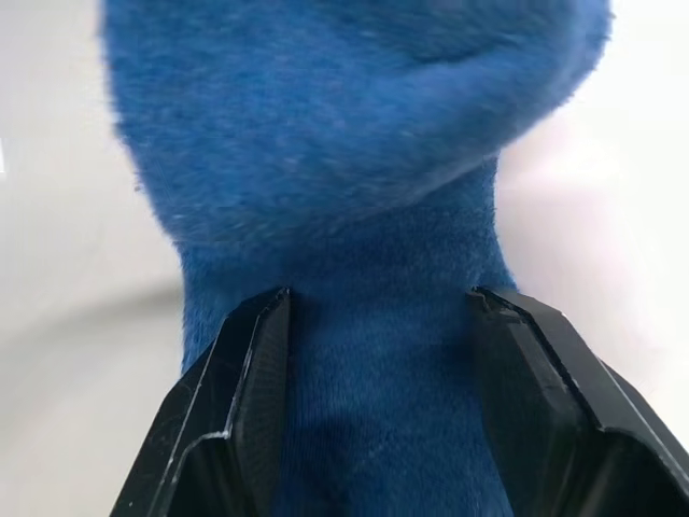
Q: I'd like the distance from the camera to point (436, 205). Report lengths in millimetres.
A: It's about 96 millimetres away.
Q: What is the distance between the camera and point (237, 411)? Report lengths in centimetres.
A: Approximately 6.2 centimetres.
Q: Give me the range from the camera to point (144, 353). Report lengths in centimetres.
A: Roughly 9.8 centimetres from the viewpoint.
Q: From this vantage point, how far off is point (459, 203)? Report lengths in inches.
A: The depth is 3.8 inches.
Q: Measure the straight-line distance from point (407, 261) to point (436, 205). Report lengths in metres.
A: I'd say 0.014 metres.
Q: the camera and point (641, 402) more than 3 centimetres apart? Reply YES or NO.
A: YES
